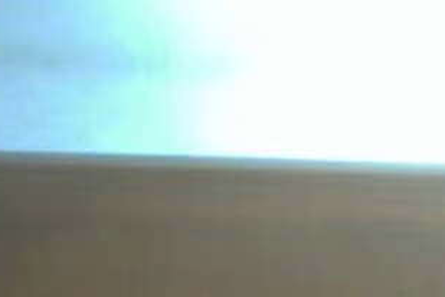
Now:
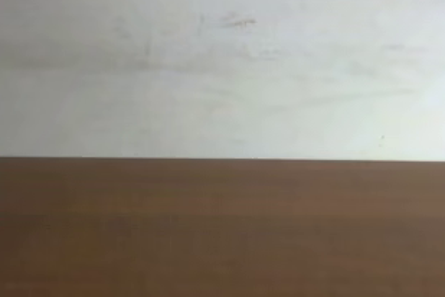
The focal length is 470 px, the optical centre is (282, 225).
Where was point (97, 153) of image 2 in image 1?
[111, 151]
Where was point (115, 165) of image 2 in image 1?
[130, 163]
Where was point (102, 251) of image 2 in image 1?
[118, 253]
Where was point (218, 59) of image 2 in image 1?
[231, 61]
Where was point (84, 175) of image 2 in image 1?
[99, 174]
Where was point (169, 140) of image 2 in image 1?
[182, 140]
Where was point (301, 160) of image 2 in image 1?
[312, 161]
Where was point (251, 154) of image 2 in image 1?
[262, 155]
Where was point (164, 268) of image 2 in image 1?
[177, 271]
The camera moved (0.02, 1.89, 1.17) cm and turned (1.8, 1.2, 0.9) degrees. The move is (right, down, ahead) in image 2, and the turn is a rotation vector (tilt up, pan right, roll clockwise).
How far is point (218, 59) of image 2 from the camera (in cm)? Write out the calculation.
Match in image 1: (231, 61)
Lens distortion: small
Without the rotation = (231, 61) rotated by (-1.8, -1.2, -0.9) degrees = (219, 78)
Shift in y = 78 - 59 = 19 px
Pixels from centre = 78 - 225 = -147 px
Depth = (focal length × move down - pixels from centre × move ahead) / shift = (470 × 1.89 - (-147) × 1.17) / 19 = (888.3 - (-171.99)) / 19 = 1060.29 / 19 = 55.8 cm
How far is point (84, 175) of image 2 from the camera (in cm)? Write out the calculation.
Match in image 1: (99, 174)
Lens distortion: small
Without the rotation = (99, 174) rotated by (-1.8, -1.2, -0.9) degrees = (87, 191)
Shift in y = 191 - 175 = 16 px
Pixels from centre = 191 - 225 = -34 px
Depth = (focal length × move down - pixels from centre × move ahead) / shift = (470 × 1.89 - (-34) × 1.17) / 16 = (888.3 - (-39.78)) / 16 = 928.08 / 16 = 58.0 cm
